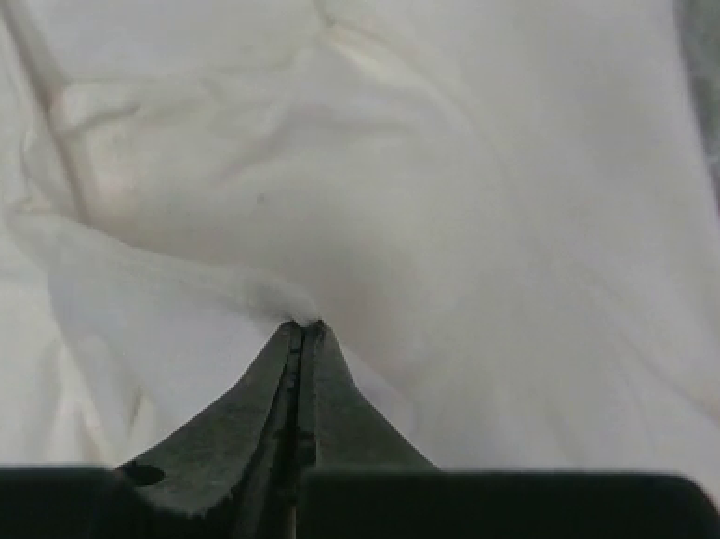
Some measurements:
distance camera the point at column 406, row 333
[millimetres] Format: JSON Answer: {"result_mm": 238}
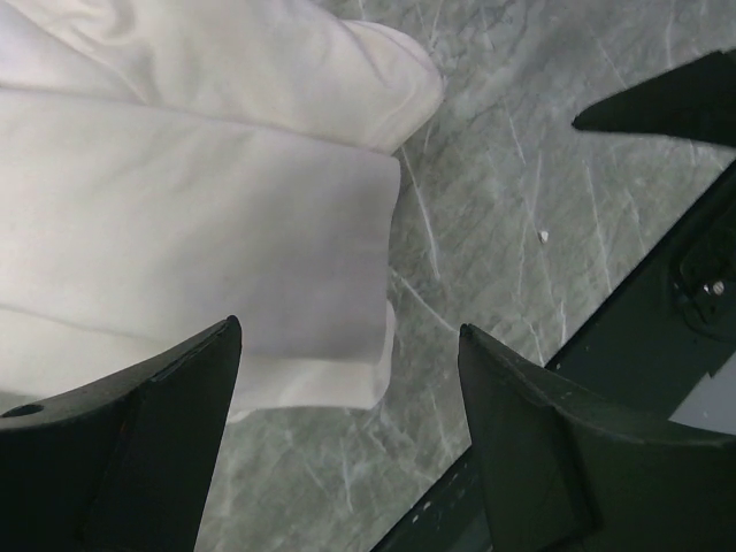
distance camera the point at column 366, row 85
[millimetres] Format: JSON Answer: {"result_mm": 197}
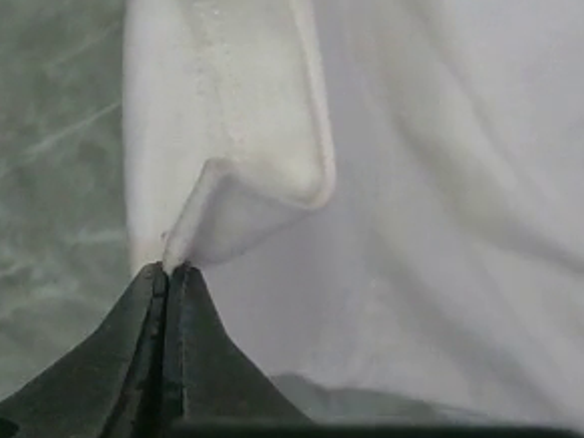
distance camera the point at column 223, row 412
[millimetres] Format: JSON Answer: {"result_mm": 81}
